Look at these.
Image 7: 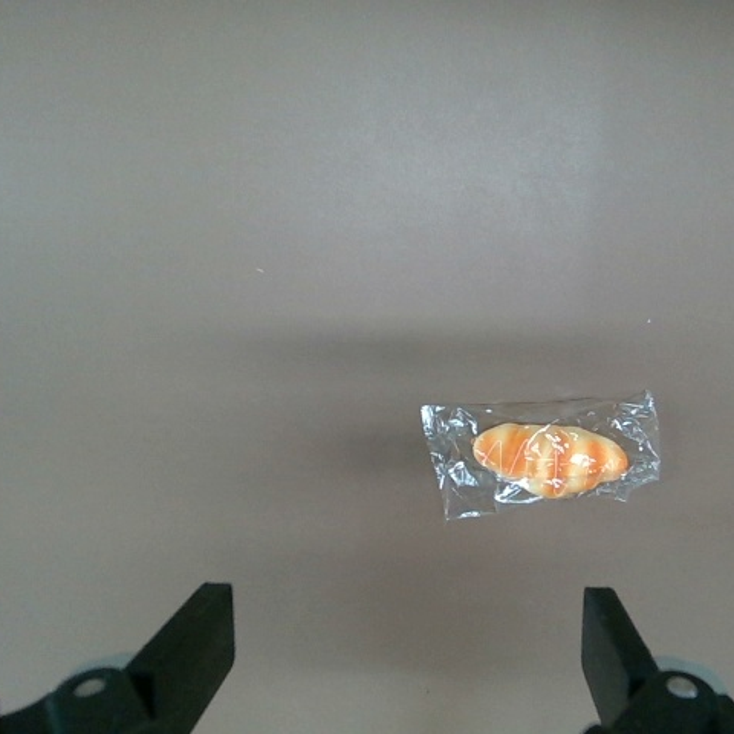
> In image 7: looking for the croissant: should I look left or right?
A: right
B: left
A
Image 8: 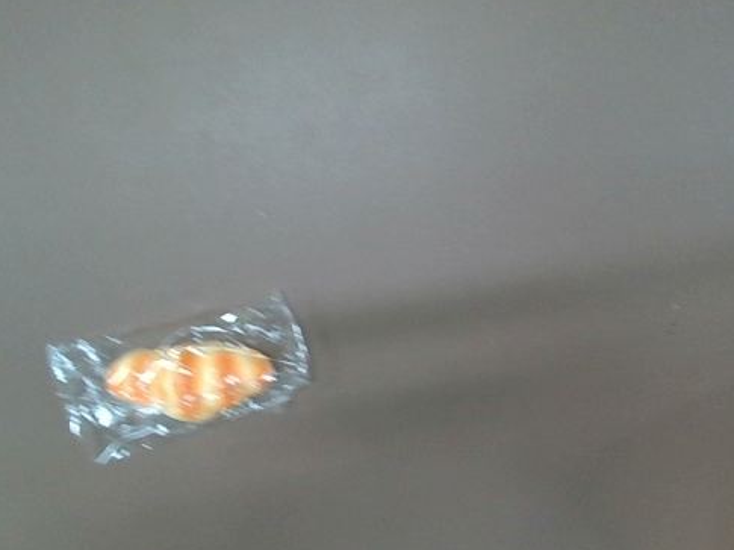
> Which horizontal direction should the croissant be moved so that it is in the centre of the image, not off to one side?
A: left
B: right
B
